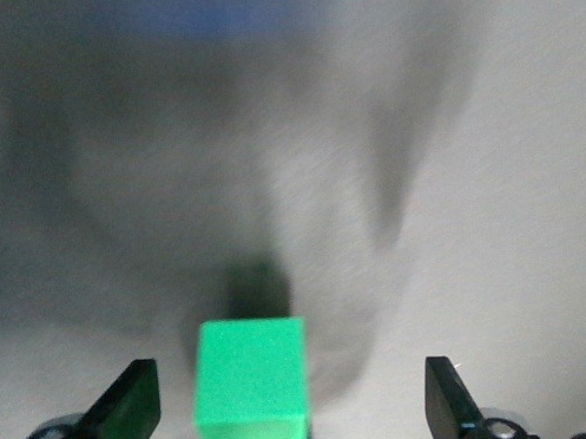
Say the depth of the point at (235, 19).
around 0.11 metres

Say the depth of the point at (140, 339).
around 0.18 metres

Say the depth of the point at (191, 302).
around 0.17 metres

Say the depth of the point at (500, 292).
around 0.19 metres

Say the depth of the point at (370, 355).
around 0.21 metres

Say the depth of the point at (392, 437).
around 0.27 metres

